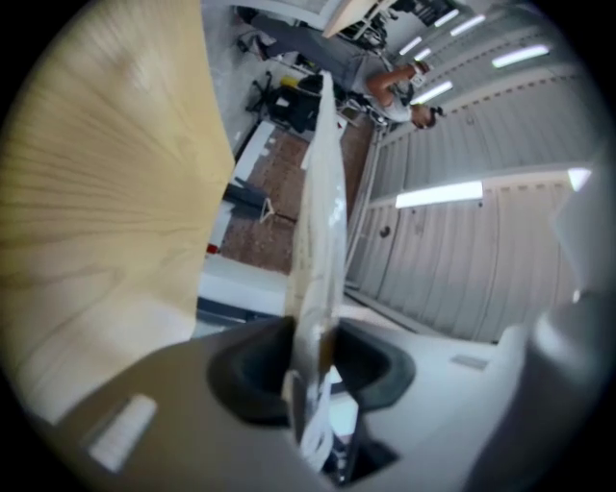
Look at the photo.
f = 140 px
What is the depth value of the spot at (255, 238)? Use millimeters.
about 2418 millimeters
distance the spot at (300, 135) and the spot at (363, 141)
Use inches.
about 69.7 inches
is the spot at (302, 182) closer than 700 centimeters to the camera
yes
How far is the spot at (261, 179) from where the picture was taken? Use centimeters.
about 238.1 centimeters
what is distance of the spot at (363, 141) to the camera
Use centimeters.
about 311.2 centimeters
